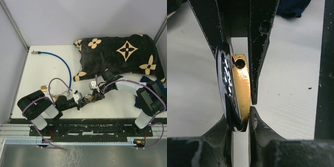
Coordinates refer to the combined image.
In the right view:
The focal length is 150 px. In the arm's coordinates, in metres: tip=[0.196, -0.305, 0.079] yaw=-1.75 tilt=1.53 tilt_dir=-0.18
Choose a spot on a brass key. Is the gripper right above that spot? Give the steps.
Brass key: pixel (241, 91)
Where the gripper would land: (241, 109)
Offset right in the image ≈ 0.000 m
Offset up in the image ≈ -0.002 m
Image right, in the arm's axes = (cos(yaw), sin(yaw)) = (cos(-1.75), sin(-1.75)) = (-0.178, -0.984)
Image up, in the arm's axes = (-sin(yaw), cos(yaw)) = (0.984, -0.178)
Move = offset right · image right + offset up · image up = 0.000 · (-0.178, -0.984) + (-0.002) · (0.984, -0.178) = (-0.002, 0.000) m
Target = tip + move = (0.196, -0.305) + (-0.002, 0.000) = (0.194, -0.305) m
Length of the move = √((-0.002)² + 0.000²) = 0.002 m
Lined up (within 0.02 m)? 0.002 < 0.02, so yes
